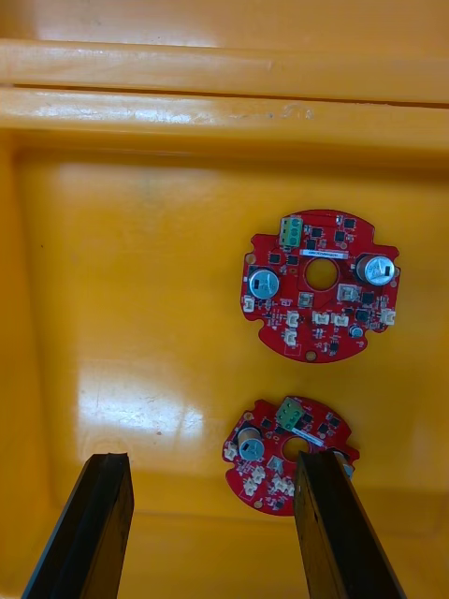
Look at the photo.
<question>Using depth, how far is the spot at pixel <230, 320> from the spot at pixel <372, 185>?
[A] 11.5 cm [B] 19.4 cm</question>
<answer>A</answer>
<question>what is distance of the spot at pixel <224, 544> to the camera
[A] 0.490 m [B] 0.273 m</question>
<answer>B</answer>
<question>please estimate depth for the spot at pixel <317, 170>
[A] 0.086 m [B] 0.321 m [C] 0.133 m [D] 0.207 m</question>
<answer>D</answer>
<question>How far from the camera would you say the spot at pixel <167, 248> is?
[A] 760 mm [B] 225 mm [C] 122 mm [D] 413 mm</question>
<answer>B</answer>
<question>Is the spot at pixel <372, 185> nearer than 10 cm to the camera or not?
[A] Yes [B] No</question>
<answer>B</answer>
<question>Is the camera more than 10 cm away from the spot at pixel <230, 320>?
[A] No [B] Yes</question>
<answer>B</answer>
